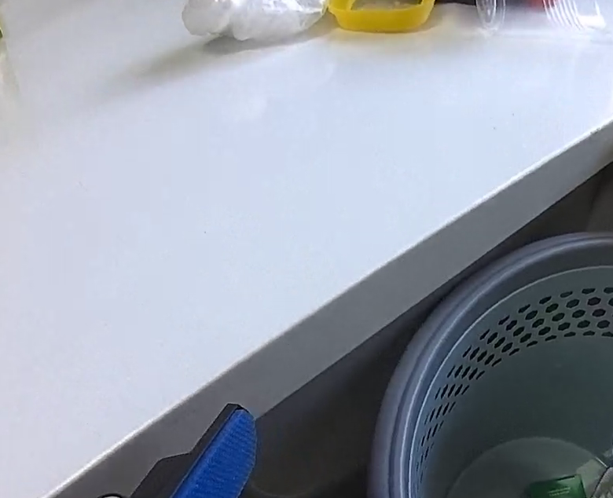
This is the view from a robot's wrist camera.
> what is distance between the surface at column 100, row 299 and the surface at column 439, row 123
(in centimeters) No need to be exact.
The distance is about 16 cm.
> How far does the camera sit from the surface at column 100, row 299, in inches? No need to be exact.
The camera is 6 in from the surface at column 100, row 299.
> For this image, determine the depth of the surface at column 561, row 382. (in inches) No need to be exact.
About 12 in.
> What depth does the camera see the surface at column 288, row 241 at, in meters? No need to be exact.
0.17 m, roughly.
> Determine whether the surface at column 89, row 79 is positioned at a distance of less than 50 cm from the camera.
Yes
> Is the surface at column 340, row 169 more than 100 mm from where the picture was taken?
Yes
